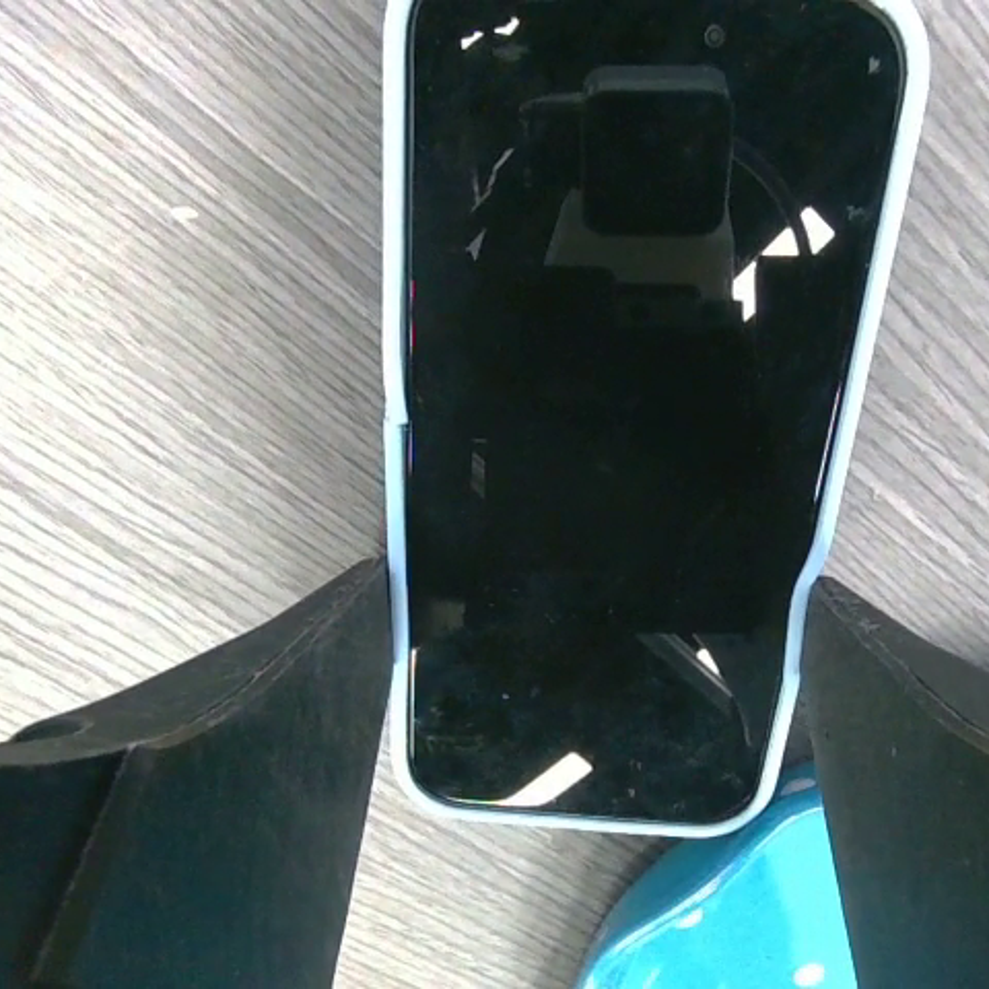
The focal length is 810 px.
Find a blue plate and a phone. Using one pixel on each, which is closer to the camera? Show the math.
Blue plate: at (740, 911), depth ≈ 18.2 cm
Phone: at (643, 194), depth ≈ 11.5 cm
Depths: 11.5 < 18.2
Answer: phone
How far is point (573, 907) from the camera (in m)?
0.189
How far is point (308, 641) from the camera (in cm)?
10.4
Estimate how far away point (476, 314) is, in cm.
12.1
